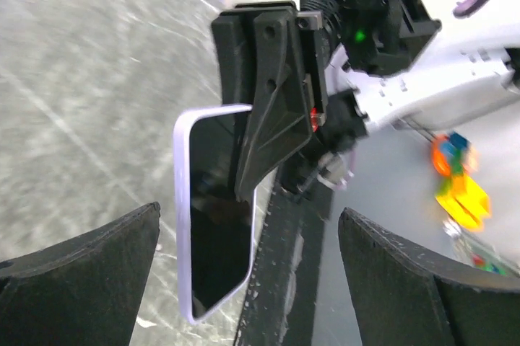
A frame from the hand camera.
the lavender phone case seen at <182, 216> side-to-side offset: left: 4 centimeters
